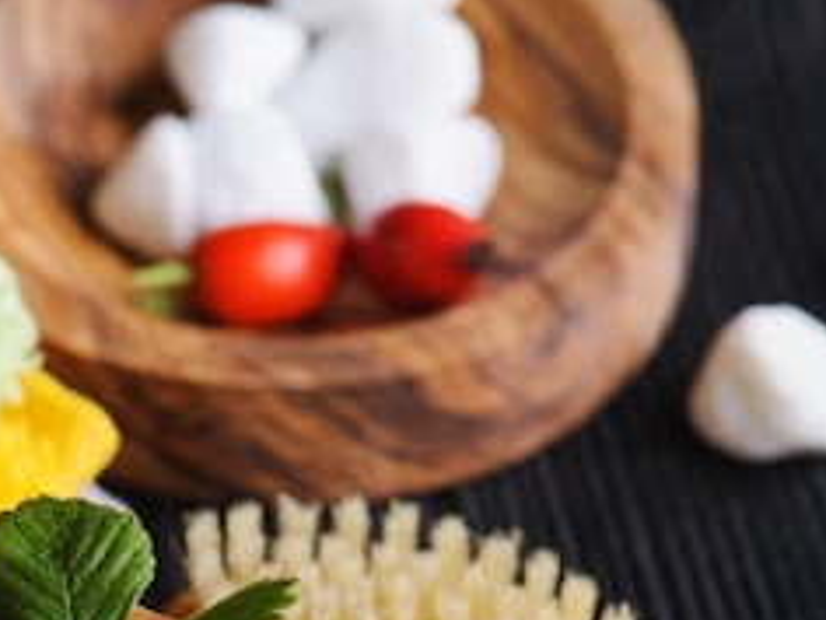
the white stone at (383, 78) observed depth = 55.5 cm
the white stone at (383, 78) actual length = 2.5 cm
